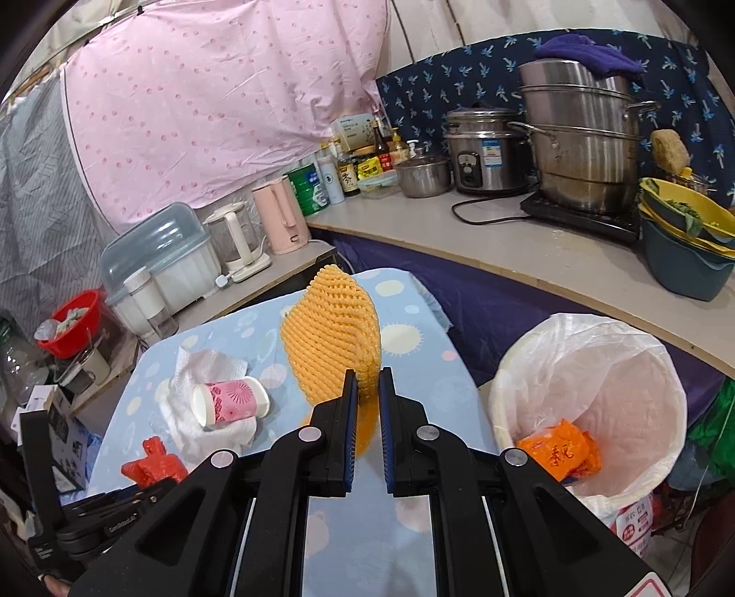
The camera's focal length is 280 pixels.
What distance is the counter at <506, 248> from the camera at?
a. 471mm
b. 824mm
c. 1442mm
a.
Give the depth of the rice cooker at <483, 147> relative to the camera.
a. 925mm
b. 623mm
b.
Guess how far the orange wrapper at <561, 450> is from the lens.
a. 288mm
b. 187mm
a.
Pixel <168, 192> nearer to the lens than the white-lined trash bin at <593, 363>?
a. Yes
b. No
b.
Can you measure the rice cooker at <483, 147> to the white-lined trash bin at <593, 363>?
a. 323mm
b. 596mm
b.
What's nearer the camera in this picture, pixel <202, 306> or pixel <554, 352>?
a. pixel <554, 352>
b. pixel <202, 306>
a.
